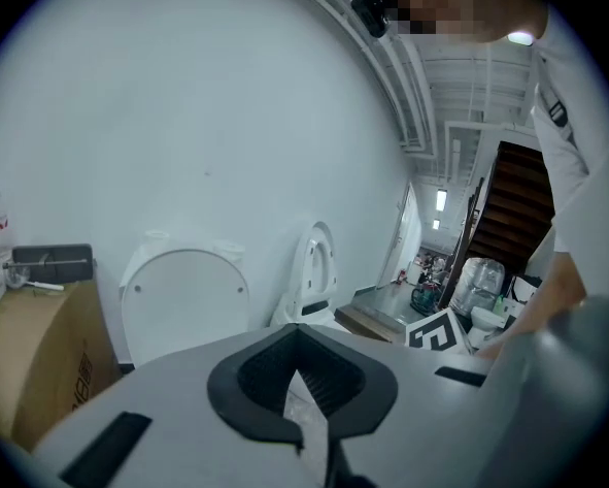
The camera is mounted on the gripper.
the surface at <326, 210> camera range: 106.3 cm
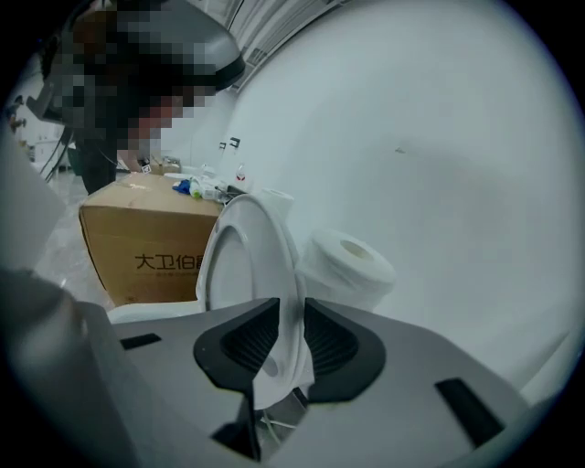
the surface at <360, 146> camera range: 34.2 cm
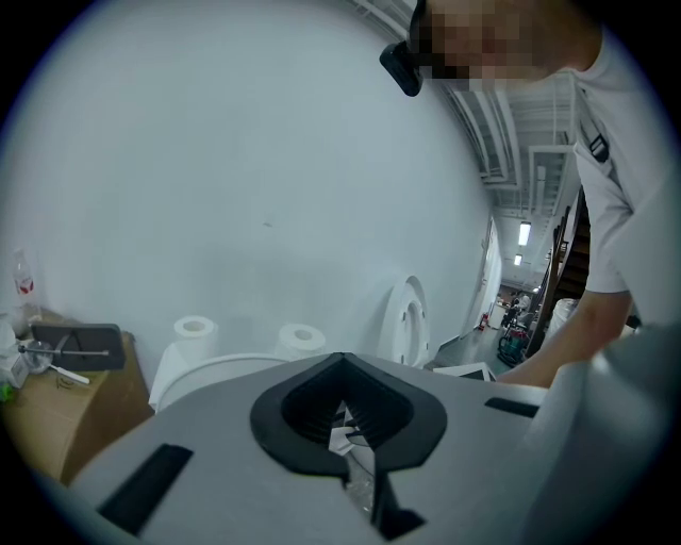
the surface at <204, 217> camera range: 33.1 cm
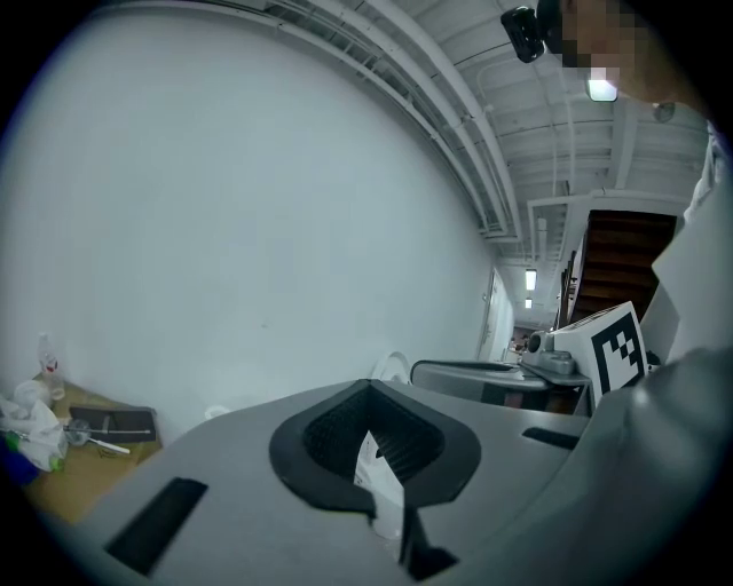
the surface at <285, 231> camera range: 59.0 cm
